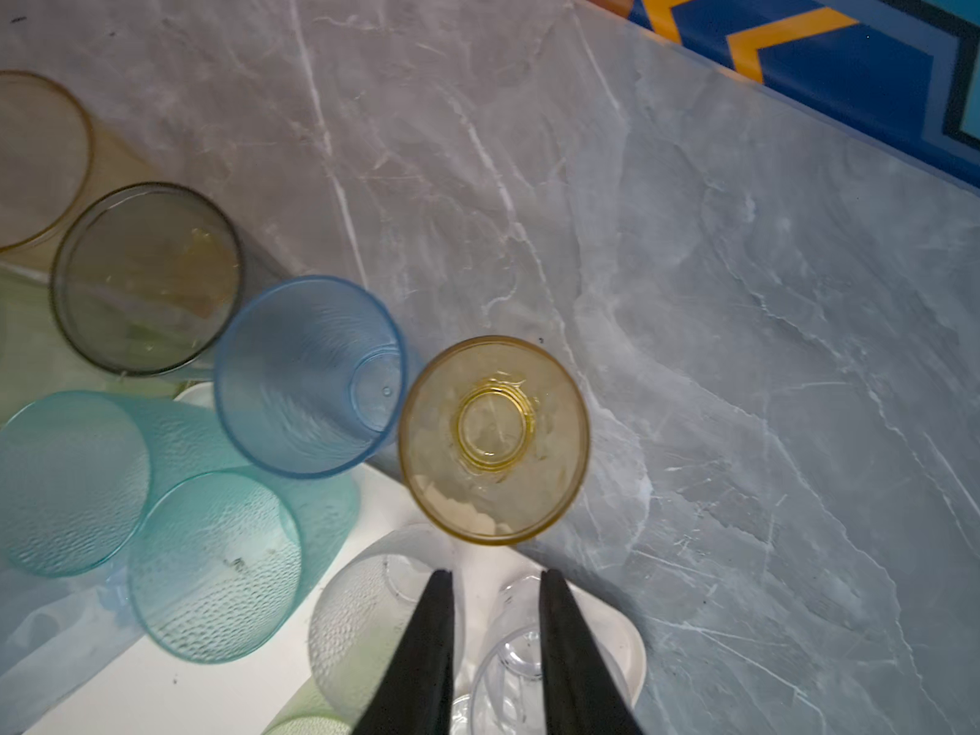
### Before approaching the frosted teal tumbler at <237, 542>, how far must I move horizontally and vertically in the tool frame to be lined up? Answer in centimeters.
Left: 12.0 cm / down: 7.0 cm

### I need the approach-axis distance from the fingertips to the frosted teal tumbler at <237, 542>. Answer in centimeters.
About 7.3 cm

